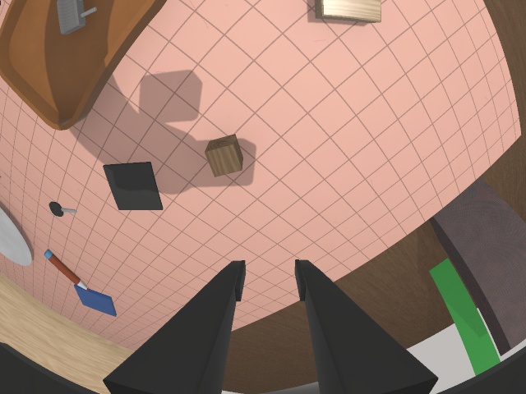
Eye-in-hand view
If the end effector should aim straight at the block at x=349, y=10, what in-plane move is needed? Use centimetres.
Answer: Go 6.5 cm right and 17.5 cm up.
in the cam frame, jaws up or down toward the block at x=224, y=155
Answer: I'd say up.
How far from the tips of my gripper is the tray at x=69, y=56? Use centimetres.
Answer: 28.2 cm.
